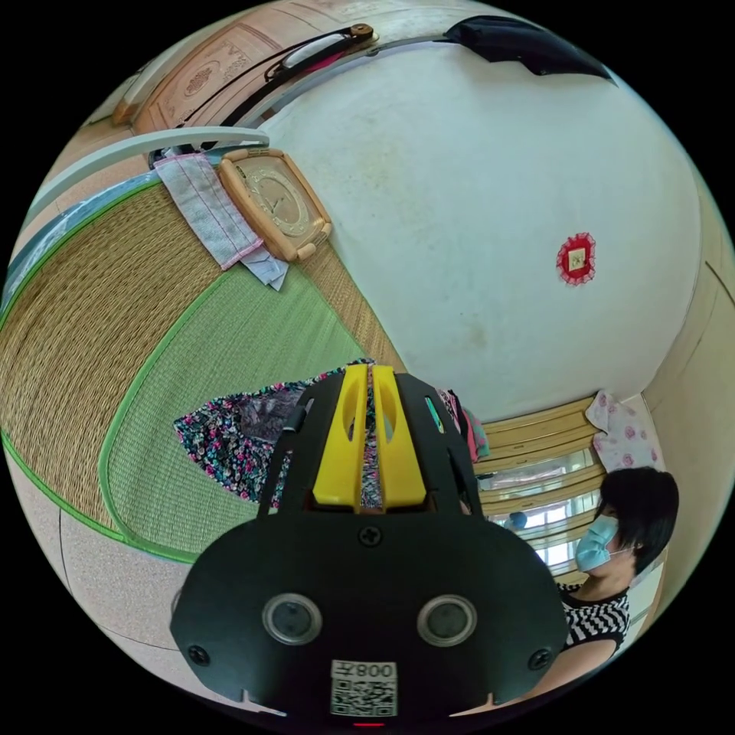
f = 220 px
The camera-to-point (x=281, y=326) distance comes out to 52 centimeters.
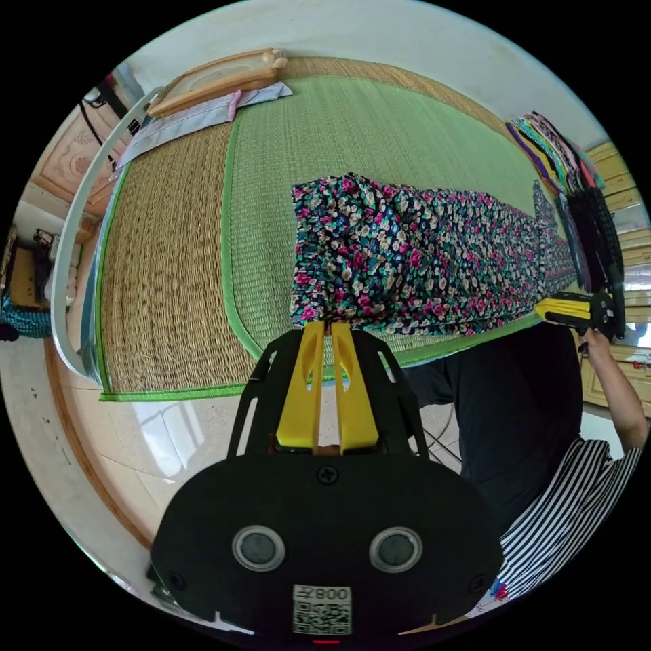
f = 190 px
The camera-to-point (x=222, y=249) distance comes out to 23 centimeters.
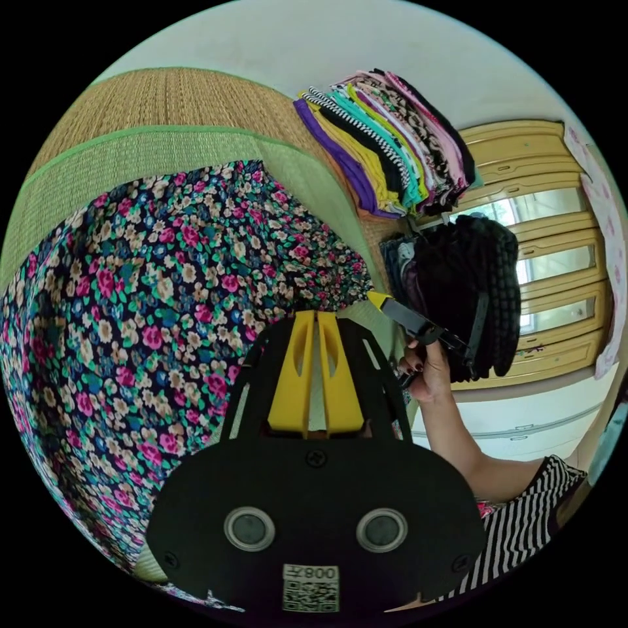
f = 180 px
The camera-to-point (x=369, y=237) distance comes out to 42 centimeters.
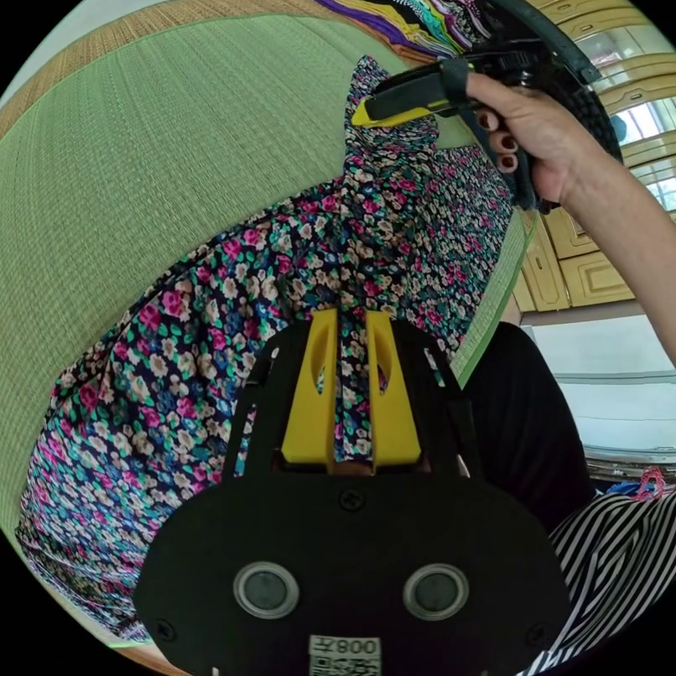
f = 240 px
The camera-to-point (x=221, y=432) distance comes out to 19 centimeters.
